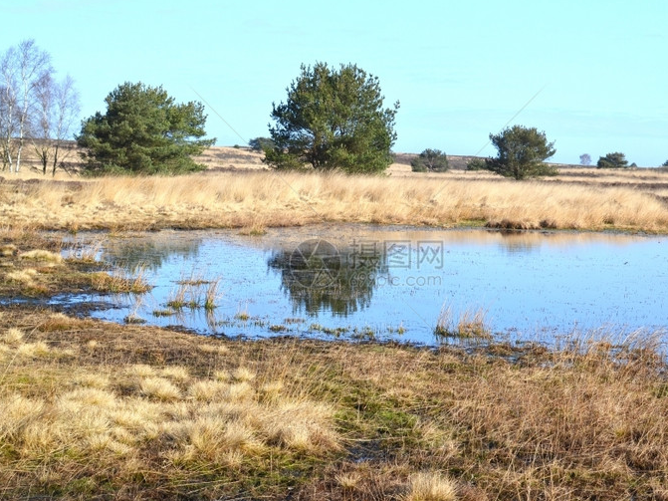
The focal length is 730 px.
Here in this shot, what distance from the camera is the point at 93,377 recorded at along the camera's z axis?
6.62 m

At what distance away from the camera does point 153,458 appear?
5027 mm

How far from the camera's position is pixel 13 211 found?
2108 centimetres

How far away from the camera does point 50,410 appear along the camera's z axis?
216 inches

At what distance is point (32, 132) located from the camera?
136ft

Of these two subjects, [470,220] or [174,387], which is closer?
[174,387]

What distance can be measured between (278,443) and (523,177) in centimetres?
4033

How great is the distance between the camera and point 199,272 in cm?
1399

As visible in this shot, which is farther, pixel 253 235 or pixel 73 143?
pixel 73 143

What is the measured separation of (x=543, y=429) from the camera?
5.71 m

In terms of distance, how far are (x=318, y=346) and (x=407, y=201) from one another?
1889 cm

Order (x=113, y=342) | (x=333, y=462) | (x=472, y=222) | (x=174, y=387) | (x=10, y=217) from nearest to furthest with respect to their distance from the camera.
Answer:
(x=333, y=462) < (x=174, y=387) < (x=113, y=342) < (x=10, y=217) < (x=472, y=222)

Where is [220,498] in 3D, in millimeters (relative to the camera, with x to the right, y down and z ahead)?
(-712, 1558, 4618)

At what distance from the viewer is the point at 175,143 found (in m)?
33.6

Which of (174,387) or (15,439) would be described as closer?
(15,439)

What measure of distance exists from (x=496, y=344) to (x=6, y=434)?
18.6 ft

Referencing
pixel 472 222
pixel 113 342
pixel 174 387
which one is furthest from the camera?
pixel 472 222

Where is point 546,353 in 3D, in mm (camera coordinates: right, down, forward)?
(2458, 1188, 8383)

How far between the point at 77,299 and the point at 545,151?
3601 centimetres

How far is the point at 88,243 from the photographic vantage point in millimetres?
17697

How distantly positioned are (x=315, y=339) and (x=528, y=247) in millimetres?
11891

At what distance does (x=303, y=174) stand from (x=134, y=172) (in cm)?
758

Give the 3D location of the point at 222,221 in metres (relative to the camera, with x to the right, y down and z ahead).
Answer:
(-3.37, -0.87, 22.43)
